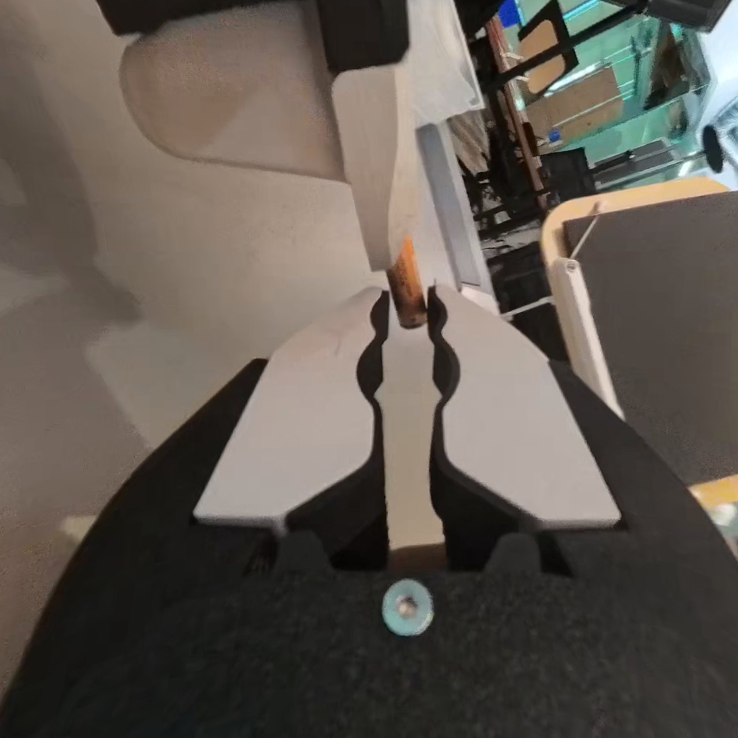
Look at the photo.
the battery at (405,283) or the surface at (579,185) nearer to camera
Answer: the battery at (405,283)
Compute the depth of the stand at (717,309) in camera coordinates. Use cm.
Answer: about 39.4 centimetres
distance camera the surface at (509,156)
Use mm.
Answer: about 2229 millimetres
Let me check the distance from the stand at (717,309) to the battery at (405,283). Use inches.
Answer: about 17.7 inches
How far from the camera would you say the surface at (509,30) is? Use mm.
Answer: about 4061 millimetres
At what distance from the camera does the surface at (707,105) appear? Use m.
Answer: about 3.944 metres
